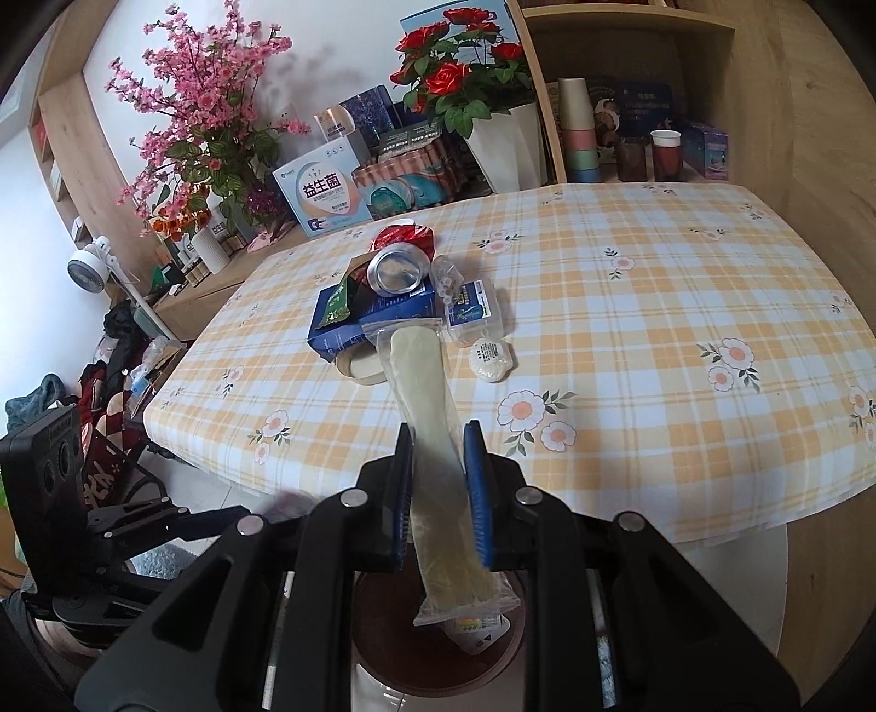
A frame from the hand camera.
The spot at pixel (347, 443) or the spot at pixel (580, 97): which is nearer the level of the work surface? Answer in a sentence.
It's the spot at pixel (347, 443).
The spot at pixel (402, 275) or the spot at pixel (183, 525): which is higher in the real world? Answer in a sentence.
It's the spot at pixel (183, 525).
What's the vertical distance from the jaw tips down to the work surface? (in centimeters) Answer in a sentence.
I'd estimate 12.0 cm.
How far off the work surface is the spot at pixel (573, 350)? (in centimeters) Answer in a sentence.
It's 0.0 cm up.
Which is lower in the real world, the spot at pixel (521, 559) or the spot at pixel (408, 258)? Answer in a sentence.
It's the spot at pixel (408, 258).
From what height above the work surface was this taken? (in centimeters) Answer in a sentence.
The camera is at 23.1 cm.
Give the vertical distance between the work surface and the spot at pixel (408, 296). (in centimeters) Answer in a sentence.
It's 4.2 cm up.
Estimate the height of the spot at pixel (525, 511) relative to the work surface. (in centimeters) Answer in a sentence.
It's 15.0 cm up.
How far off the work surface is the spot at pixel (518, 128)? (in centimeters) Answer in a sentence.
Its height is 12.2 cm.
